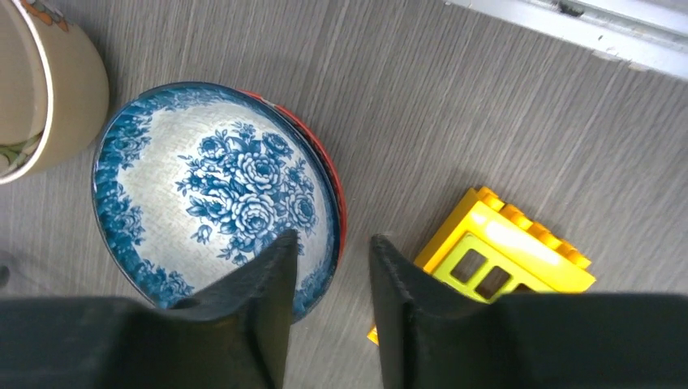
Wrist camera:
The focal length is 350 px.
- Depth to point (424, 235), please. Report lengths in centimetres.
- roughly 20.4 cm
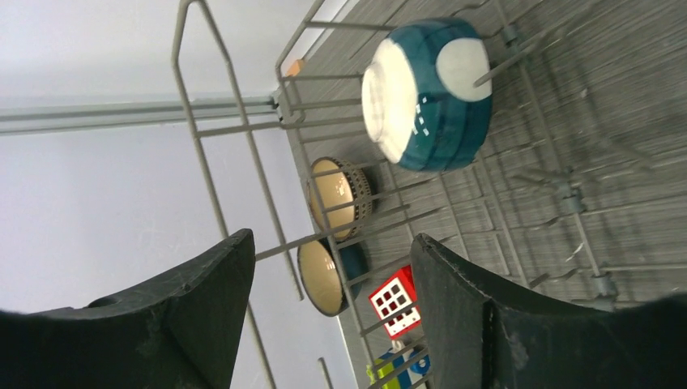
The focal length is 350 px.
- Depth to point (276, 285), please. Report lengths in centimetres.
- roughly 67.9 cm
